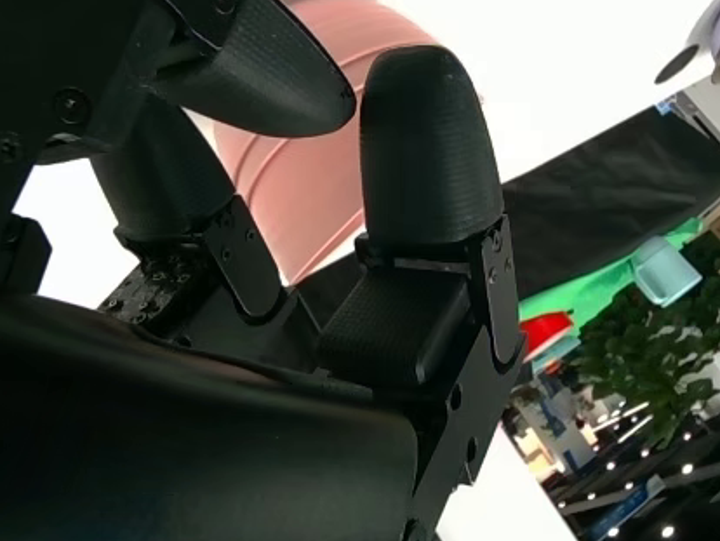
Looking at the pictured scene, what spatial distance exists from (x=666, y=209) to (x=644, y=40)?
453mm

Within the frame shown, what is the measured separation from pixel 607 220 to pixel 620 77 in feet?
1.188

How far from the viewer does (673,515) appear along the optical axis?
420.2 cm

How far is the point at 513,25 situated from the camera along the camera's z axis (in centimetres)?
42.6

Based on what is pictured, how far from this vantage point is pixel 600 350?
368.3 cm

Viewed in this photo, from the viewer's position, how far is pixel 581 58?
53.0 centimetres

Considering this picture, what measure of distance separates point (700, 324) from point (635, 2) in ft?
12.022

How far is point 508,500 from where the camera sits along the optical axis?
2160 mm

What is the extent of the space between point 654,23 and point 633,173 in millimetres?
454

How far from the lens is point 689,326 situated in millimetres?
3690

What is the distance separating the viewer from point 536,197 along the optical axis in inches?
37.09

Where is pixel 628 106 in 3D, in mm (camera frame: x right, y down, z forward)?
(292, -178, 714)

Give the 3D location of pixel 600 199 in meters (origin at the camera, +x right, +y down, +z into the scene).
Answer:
(0.346, -0.102, 0.953)

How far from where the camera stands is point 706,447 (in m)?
4.099

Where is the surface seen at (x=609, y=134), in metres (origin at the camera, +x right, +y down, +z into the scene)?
(0.371, -0.202, 0.980)

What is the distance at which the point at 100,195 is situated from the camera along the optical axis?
0.356 m

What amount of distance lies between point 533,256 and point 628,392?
10.299 ft

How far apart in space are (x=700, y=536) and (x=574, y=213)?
4.079m
